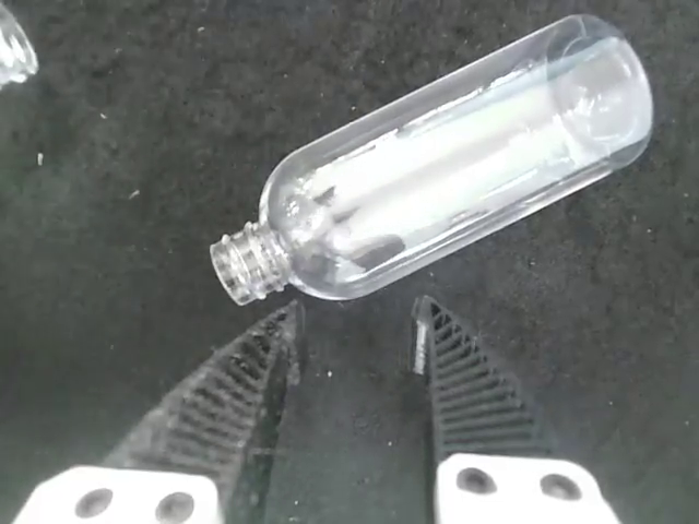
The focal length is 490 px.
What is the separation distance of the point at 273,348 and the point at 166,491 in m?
0.043

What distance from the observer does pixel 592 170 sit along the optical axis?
122 mm

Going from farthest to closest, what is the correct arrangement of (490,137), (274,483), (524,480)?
(274,483) > (490,137) > (524,480)

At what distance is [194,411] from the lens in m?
0.094

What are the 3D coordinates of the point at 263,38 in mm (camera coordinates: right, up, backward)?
(-28, 66, -145)

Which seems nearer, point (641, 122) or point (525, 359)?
point (641, 122)

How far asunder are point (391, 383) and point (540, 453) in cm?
7.3

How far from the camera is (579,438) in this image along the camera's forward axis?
0.161 metres

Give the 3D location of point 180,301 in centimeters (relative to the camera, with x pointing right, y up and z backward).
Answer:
(-5.3, -1.2, -14.8)

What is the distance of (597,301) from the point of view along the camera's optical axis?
0.521 ft

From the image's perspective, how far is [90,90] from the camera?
0.142 m

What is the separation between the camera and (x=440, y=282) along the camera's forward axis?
0.505 ft

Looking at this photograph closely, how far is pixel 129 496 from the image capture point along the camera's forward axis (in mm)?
73

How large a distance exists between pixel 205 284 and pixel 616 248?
129 mm

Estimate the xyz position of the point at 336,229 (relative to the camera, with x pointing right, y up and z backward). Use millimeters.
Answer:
(-5, 8, -117)

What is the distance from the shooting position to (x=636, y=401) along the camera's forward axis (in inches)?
6.39

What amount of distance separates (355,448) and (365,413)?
1.2cm

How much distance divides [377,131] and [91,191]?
0.282 ft

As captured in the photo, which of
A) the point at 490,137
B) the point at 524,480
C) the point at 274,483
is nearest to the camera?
the point at 524,480

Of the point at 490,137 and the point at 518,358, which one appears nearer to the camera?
the point at 490,137

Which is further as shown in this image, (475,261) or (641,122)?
(475,261)

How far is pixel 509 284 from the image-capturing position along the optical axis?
0.512 feet

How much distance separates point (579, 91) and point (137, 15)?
0.398 feet
